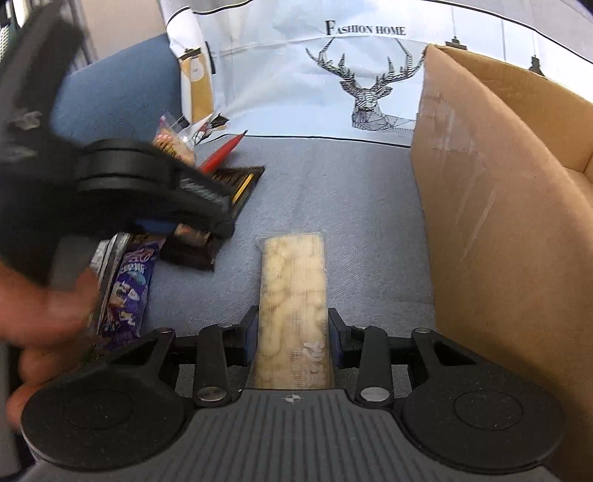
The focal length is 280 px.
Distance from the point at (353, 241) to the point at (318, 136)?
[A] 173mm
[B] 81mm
[A]
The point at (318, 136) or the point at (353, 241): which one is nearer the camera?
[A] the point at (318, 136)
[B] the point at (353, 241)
[B]
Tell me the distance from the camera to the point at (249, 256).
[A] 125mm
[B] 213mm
[B]
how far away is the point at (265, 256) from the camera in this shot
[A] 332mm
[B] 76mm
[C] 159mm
[C]
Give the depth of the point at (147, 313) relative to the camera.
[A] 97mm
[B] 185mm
[B]
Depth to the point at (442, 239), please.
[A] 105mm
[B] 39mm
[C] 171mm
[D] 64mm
[C]
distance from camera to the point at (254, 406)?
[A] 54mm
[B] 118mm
[A]
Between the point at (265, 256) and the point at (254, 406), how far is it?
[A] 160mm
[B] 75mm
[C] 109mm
[C]
